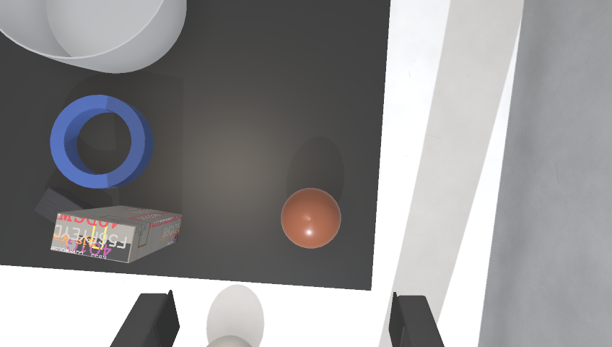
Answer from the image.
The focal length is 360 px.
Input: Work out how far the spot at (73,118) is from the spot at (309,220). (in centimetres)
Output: Approximately 29.3 cm.
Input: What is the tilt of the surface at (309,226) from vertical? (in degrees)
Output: Approximately 78°.
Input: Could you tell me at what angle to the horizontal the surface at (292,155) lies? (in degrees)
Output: Approximately 0°.
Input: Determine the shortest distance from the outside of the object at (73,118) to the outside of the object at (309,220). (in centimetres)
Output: Approximately 17.0 cm.
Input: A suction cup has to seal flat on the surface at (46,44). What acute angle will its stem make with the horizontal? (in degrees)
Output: Approximately 10°.
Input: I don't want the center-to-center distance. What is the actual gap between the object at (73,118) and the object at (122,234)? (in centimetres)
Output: Approximately 2.3 cm.
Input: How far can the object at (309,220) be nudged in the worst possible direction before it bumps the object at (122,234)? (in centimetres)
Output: Approximately 12.0 cm.
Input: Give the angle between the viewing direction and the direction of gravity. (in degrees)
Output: Approximately 2°.
